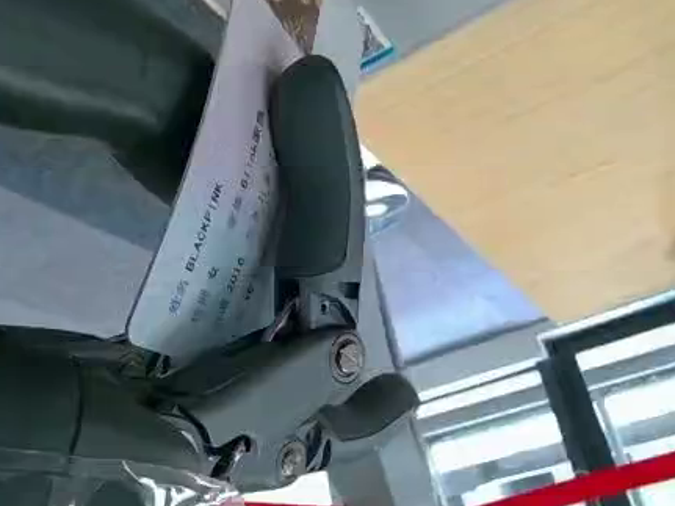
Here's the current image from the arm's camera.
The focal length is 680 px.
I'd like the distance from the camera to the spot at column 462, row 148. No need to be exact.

1 foot

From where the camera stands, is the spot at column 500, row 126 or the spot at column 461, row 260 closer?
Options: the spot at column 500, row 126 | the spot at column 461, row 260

the spot at column 500, row 126

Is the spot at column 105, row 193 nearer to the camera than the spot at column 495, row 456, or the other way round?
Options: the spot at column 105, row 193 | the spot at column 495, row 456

the spot at column 105, row 193

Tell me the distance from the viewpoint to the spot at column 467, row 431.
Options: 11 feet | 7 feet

11 feet

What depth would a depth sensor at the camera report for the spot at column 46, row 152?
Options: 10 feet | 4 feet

4 feet

